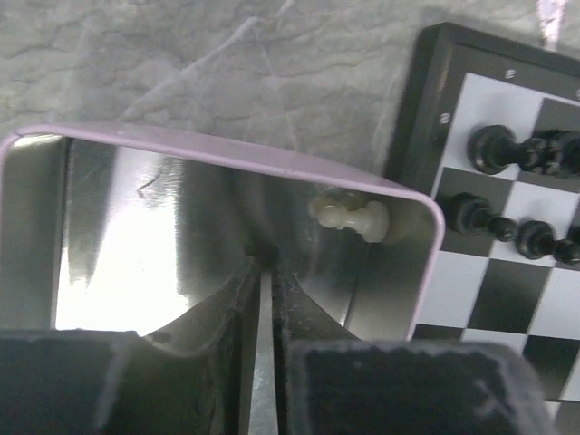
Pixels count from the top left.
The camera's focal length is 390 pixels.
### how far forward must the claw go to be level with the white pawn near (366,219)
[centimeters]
1.0 centimetres

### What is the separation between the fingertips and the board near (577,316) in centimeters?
14.0 centimetres

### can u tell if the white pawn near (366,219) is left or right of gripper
right

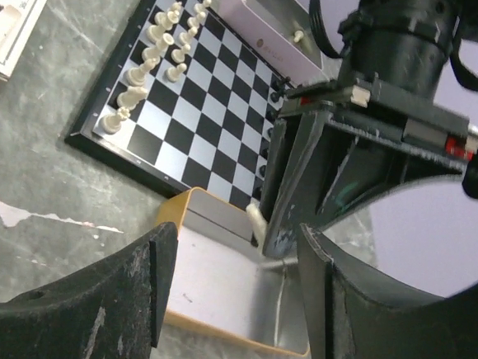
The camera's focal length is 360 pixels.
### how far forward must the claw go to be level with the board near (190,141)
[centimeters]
20.5 centimetres

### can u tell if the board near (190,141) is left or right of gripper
left

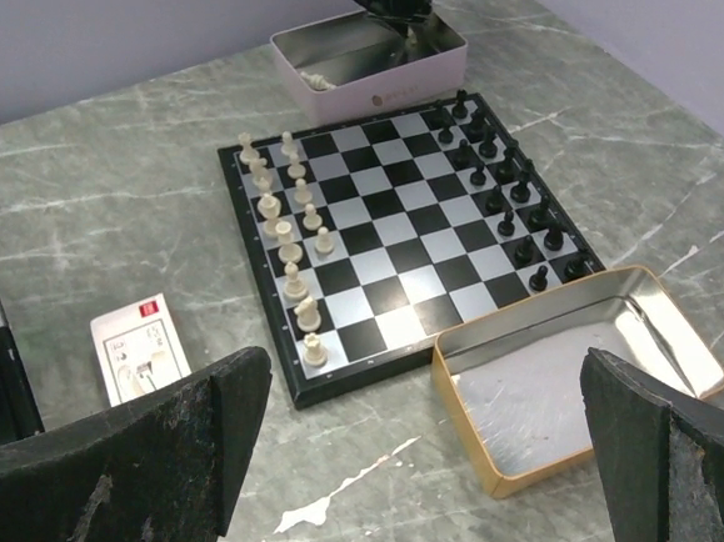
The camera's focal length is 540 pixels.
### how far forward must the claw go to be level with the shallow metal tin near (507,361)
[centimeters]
15.6 centimetres

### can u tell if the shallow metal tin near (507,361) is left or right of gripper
right

